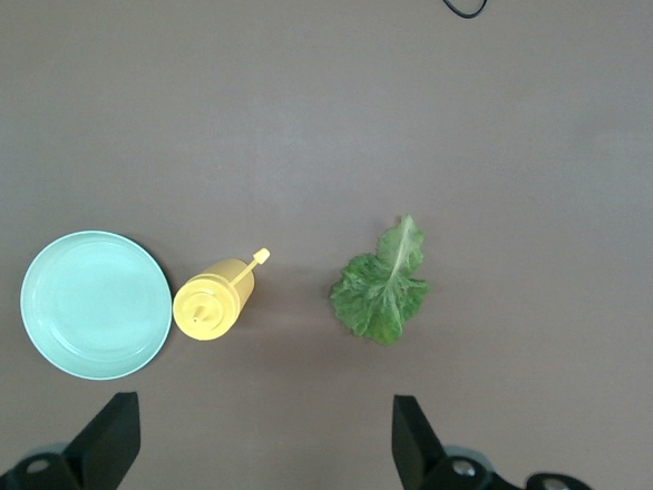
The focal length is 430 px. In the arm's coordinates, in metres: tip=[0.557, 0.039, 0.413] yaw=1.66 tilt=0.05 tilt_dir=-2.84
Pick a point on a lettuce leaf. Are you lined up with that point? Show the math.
Lettuce leaf: pixel (377, 296)
Spot straight below the gripper: (291, 271)
Offset right in the picture ≈ 0.113 m
Offset up in the picture ≈ -0.032 m
Picture right, in the arm's axes = (cos(yaw), sin(yaw)) = (cos(1.66), sin(1.66)) = (-0.089, 0.996)
Picture up, in the arm's axes = (-sin(yaw), cos(yaw)) = (-0.996, -0.089)
Move = offset right * picture right + offset up * picture up = 0.113 * (-0.089, 0.996) + (-0.032) * (-0.996, -0.089) = (0.022, 0.115) m
New position = tip + move = (0.557, 0.039) + (0.022, 0.115) = (0.579, 0.154) m
Length of the move = sqrt(0.022^2 + 0.115^2) = 0.117 m
Lined up (within 0.02 m)? 0.117 >= 0.02, so no
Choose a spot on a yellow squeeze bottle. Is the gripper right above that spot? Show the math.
Yellow squeeze bottle: pixel (208, 305)
Spot straight below the gripper: (291, 271)
Offset right in the picture ≈ -0.075 m
Offset up in the picture ≈ -0.009 m
Picture right, in the arm's axes = (cos(yaw), sin(yaw)) = (cos(1.66), sin(1.66)) = (-0.089, 0.996)
Picture up, in the arm's axes = (-sin(yaw), cos(yaw)) = (-0.996, -0.089)
Move = offset right * picture right + offset up * picture up = -0.075 * (-0.089, 0.996) + (-0.009) * (-0.996, -0.089) = (0.016, -0.074) m
New position = tip + move = (0.557, 0.039) + (0.016, -0.074) = (0.573, -0.035) m
Length of the move = sqrt(0.016^2 + (-0.074)^2) = 0.076 m
Lined up (within 0.02 m)? 0.076 >= 0.02, so no
